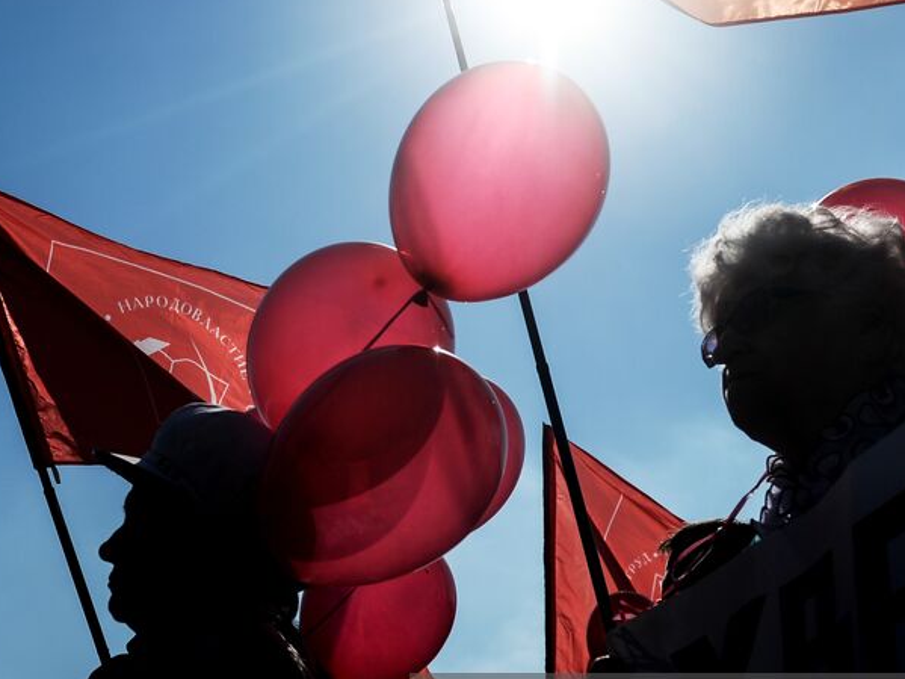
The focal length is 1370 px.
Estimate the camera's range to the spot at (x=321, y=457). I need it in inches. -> 52 inches
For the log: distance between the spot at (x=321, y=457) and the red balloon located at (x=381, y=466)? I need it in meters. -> 0.06 meters
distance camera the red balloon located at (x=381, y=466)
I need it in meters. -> 1.33 meters
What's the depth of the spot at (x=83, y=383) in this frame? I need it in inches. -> 101 inches
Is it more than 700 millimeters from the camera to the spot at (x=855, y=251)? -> yes
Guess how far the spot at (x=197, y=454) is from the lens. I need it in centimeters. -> 139 centimeters
